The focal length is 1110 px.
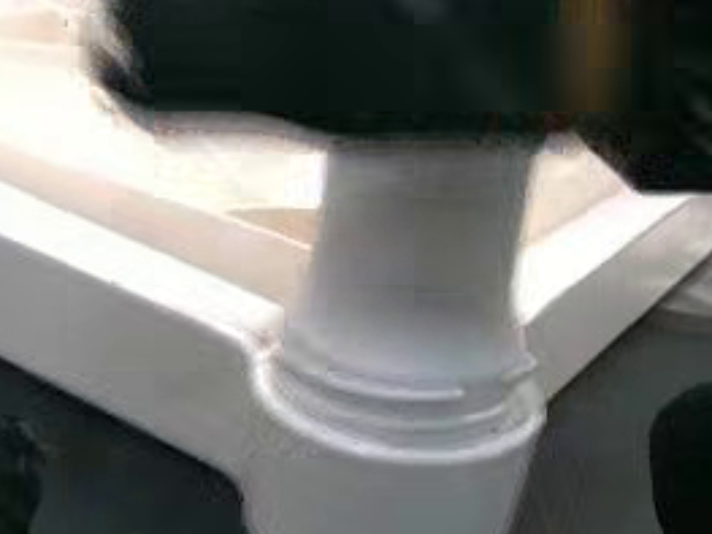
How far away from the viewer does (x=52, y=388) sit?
0.914ft

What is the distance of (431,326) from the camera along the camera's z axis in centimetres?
21.4

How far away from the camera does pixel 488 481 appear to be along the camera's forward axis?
0.752 feet

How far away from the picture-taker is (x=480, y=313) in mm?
216

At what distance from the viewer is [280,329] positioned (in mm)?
250

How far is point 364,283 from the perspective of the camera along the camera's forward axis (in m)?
0.213

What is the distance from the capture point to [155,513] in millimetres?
251

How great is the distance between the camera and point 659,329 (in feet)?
1.266

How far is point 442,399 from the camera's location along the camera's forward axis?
218 millimetres
